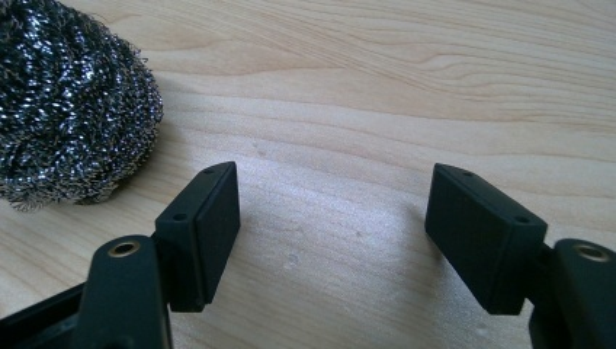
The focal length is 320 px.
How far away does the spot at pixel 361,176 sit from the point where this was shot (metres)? Depth: 0.12 metres.
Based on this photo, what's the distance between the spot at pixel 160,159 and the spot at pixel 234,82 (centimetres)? Roughly 5 centimetres in a straight line.
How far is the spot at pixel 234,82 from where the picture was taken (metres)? About 0.14 metres from the camera.
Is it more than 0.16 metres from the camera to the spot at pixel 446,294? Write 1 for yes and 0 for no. 0
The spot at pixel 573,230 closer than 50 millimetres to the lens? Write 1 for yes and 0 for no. 0
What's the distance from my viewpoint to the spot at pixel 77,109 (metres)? Maybe 0.08 metres.
